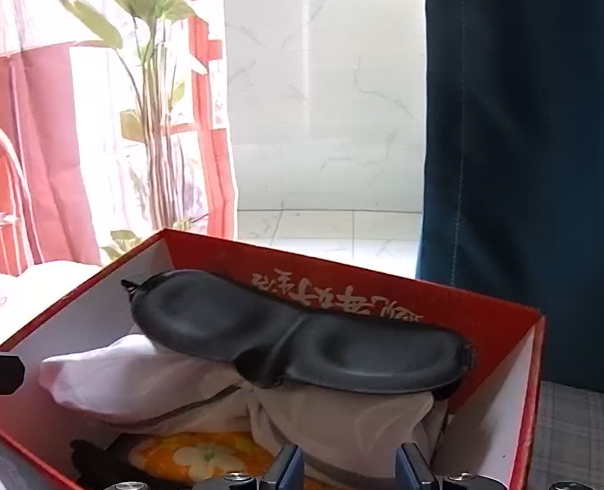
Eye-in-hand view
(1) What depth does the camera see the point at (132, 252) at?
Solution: 37.7 cm
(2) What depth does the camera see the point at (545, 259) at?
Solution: 39.1 cm
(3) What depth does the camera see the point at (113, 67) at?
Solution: 72.5 cm
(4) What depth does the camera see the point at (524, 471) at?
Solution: 17.6 cm
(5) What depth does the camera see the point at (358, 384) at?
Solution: 25.1 cm
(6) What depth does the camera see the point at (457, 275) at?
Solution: 43.5 cm
